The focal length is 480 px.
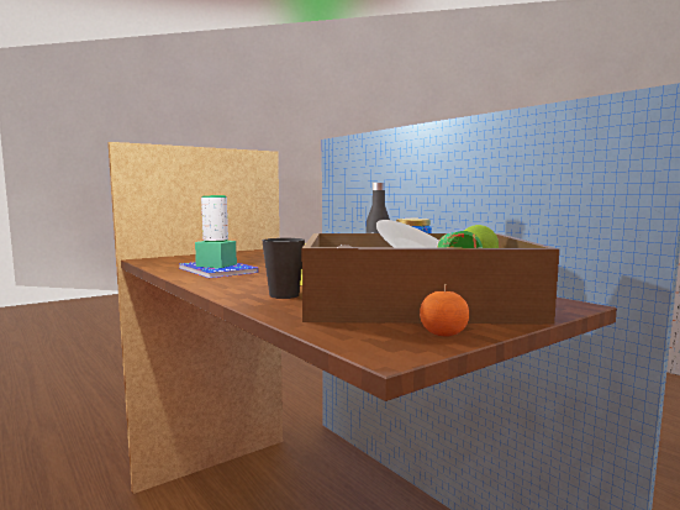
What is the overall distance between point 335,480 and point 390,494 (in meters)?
0.202

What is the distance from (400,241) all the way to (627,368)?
628 mm

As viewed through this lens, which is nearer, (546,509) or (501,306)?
(501,306)

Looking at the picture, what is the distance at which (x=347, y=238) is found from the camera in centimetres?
104.3

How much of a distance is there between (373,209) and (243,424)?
111.9 cm

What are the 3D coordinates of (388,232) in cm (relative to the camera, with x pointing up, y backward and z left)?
(4.1, -90.0, -9.0)

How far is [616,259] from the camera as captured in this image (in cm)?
109.4

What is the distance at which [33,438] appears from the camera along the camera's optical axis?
6.386ft

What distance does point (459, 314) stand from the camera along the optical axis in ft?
2.205

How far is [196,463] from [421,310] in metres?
1.390

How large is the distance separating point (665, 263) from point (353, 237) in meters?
0.651

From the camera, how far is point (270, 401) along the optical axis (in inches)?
74.61

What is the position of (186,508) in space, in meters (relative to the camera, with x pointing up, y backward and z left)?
(-0.819, -1.524, 0.495)

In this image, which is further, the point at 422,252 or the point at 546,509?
the point at 546,509

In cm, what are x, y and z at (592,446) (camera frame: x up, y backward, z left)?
(-46.1, -116.3, -60.9)

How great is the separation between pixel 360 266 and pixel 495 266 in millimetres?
210

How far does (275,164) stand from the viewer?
5.919 feet

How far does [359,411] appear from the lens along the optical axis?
1.878 metres

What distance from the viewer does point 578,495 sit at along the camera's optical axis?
120.1 centimetres

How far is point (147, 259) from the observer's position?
4.927ft
